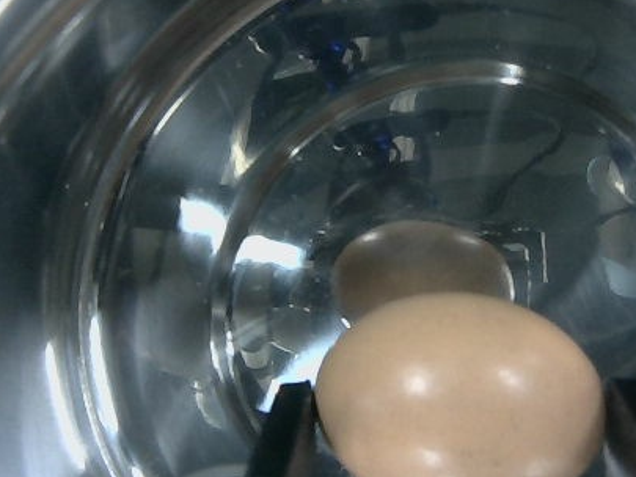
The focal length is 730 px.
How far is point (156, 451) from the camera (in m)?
0.18
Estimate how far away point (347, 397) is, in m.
0.15
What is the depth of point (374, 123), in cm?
19.3
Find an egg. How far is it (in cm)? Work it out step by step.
Position in the image: (462, 404)
Edge pixels: (318, 404), (602, 404)
Size in the image = 602 - 318 = 284 px
Actual size ~ 5.8 cm
Distance = focal length * actual size / size in the image = 730 * 5.8 / 284 = 14.9 cm
